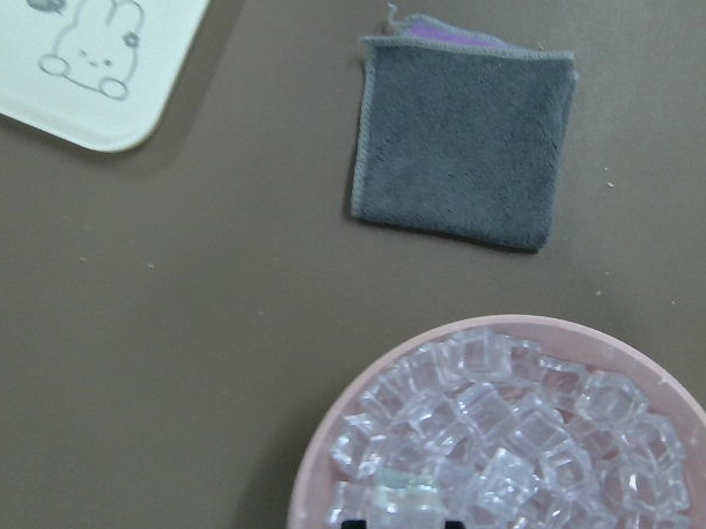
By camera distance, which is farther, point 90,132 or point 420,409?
point 90,132

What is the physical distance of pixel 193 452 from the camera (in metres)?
0.328

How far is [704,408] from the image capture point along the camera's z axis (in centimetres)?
32.8

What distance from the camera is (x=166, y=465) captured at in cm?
32.8

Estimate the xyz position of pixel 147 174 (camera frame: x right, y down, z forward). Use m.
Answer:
(-0.130, -0.057, 0.340)

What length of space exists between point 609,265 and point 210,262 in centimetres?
25.0

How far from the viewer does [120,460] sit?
1.079 feet

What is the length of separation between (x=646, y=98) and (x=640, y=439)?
21.3 cm

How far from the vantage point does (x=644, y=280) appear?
0.333m

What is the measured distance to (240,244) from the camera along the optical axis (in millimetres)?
337

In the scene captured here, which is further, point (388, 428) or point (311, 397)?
point (311, 397)

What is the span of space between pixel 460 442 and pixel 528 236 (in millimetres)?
128

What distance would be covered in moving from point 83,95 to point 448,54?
23.3 centimetres

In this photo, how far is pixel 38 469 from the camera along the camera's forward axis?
0.329 meters

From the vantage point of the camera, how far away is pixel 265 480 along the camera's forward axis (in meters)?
0.327

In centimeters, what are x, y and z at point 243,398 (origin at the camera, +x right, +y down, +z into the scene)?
(-6.7, 8.3, 33.0)

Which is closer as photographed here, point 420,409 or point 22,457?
point 420,409

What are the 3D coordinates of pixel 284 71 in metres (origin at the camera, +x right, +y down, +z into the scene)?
(-0.044, -0.124, 0.343)

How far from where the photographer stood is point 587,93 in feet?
1.117

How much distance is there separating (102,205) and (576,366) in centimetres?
29.4

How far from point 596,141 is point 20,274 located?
374mm
